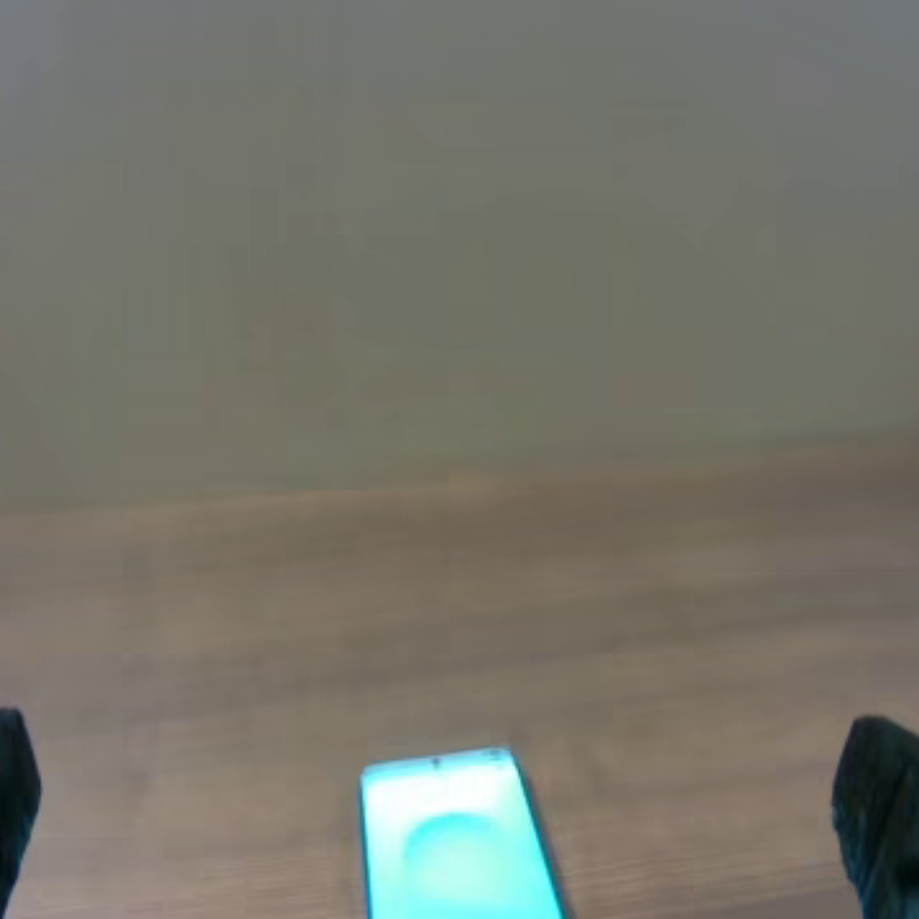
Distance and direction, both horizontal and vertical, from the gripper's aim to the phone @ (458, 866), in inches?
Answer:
right 0.1 and down 7.9
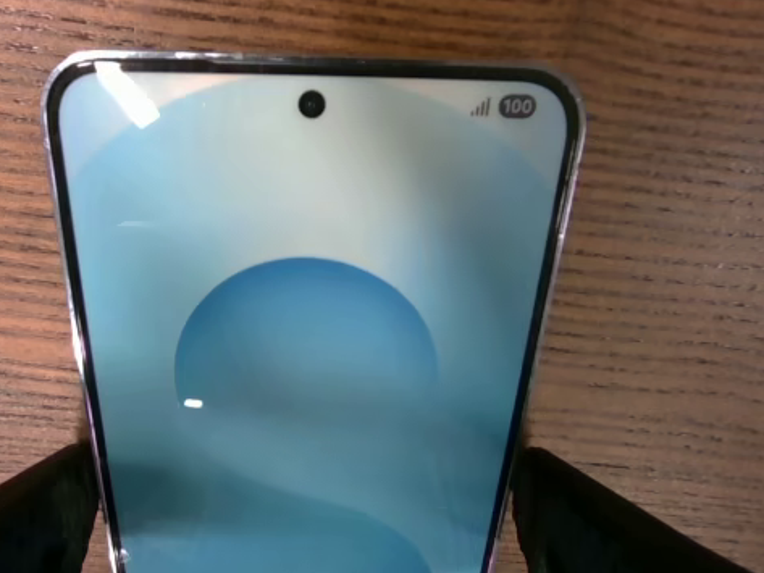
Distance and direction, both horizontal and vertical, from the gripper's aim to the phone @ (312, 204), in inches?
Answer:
right 0.0 and up 2.0
